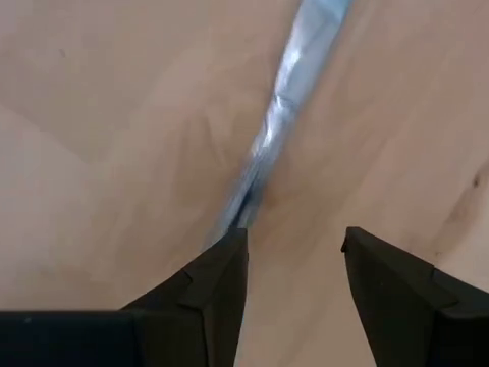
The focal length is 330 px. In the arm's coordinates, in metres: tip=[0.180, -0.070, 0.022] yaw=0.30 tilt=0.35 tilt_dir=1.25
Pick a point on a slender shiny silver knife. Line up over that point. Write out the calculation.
Slender shiny silver knife: at (309, 60)
Spot straight below the gripper: (272, 227)
Offset right in the picture ≈ 0.016 m
Offset up in the picture ≈ 0.069 m
Picture right, in the arm's axes = (cos(yaw), sin(yaw)) = (cos(0.30), sin(0.30)) = (0.955, 0.296)
Picture up, in the arm's axes = (-sin(yaw), cos(yaw)) = (-0.296, 0.955)
Move = offset right · picture right + offset up · picture up = 0.016 · (0.955, 0.296) + 0.069 · (-0.296, 0.955) = (-0.005, 0.071) m
New position = tip + move = (0.180, -0.070) + (-0.005, 0.071) = (0.175, 0.001) m
Length of the move = √((-0.005)² + 0.071²) = 0.071 m
Lined up to begin with (within 0.02 m)? 0.071 ≥ 0.02, so no
